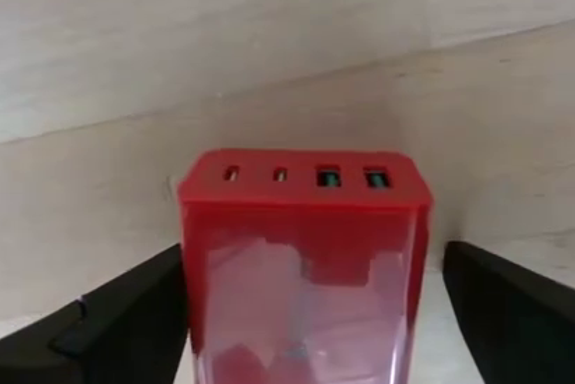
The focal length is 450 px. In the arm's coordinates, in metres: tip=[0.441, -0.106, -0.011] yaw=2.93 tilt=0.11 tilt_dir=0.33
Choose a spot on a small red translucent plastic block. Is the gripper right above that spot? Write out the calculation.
Small red translucent plastic block: at (304, 291)
Spot straight below the gripper: (329, 261)
Error right in the image ≈ -0.005 m
Error up in the image ≈ 0.010 m (as if seen from straight overhead; perspective puts the point's pixel below the landing spot)
Image right, in the arm's axes = (cos(yaw), sin(yaw)) = (cos(2.93), sin(2.93)) = (-0.978, 0.210)
Image up, in the arm's axes = (-sin(yaw), cos(yaw)) = (-0.210, -0.978)
Move = error right × image right + error up × image up = -0.005 × (-0.978, 0.210) + 0.010 × (-0.210, -0.978) = (0.003, -0.011) m
Target = tip + move = (0.441, -0.106) + (0.003, -0.011) = (0.444, -0.117) m
Length of the move = √(0.003² + (-0.011)²) = 0.011 m
Lined up (within 0.02 m)? 0.011 < 0.02, so yes
